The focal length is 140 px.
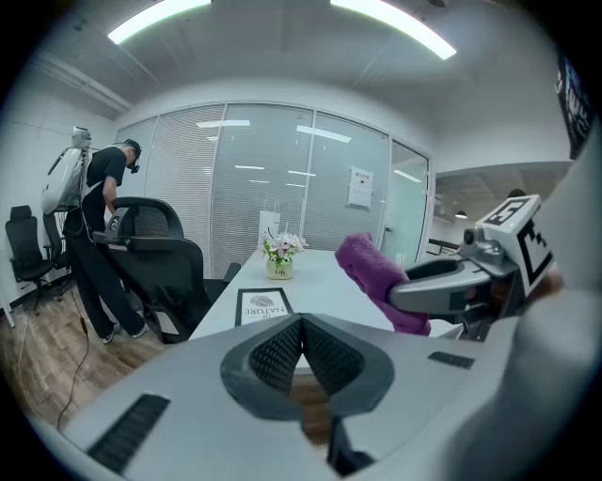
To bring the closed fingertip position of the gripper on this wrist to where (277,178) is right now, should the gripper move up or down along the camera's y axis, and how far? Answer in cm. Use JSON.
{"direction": "up", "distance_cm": 78.9}

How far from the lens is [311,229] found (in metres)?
1.694

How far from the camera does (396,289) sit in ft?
0.393

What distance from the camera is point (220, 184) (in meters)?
1.488

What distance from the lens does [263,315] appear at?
0.347 metres

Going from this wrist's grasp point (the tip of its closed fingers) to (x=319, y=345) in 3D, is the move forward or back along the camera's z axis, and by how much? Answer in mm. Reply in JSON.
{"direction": "back", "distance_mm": 33}

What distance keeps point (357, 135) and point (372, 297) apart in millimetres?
2149

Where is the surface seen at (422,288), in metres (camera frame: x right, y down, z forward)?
(0.110, 0.042, 0.101)

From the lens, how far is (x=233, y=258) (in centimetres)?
168.3

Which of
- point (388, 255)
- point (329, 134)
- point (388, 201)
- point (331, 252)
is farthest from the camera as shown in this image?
point (388, 255)

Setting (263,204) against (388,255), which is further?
(388,255)

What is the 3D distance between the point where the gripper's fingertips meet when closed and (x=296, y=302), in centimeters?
35.4

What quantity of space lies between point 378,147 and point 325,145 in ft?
2.572

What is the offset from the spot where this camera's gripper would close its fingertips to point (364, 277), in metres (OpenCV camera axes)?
(0.054, -0.019, 0.020)

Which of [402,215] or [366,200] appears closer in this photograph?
[366,200]

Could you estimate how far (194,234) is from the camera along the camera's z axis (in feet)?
5.071

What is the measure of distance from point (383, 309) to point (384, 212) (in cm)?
201.2

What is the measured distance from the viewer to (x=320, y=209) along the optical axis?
165.8 cm

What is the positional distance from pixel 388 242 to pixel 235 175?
2.299 metres

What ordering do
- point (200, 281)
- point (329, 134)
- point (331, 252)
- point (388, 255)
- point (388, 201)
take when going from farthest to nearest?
point (388, 255)
point (388, 201)
point (329, 134)
point (331, 252)
point (200, 281)

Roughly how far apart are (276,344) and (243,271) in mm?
613

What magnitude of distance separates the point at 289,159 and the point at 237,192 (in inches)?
28.28

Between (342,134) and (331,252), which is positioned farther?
(342,134)

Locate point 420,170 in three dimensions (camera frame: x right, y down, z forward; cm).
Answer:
(204.5, -122.6, 183.7)

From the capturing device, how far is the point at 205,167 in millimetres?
1423

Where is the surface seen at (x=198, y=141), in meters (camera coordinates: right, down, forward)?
(-1.301, -1.281, 1.335)

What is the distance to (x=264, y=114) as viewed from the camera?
1367mm
